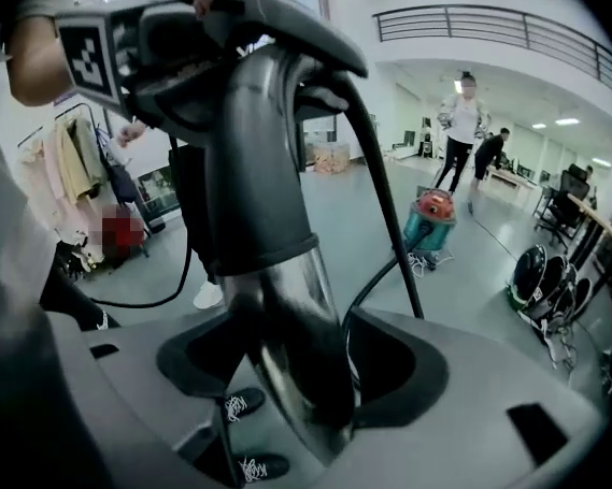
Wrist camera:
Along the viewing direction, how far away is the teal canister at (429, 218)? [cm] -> about 87.7cm
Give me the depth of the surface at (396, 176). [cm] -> about 265.5cm
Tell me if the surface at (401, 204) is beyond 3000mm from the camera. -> no
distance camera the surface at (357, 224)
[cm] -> about 148.9cm
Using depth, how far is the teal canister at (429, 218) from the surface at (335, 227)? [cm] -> about 77.2cm
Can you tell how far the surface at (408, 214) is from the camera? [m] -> about 1.594m
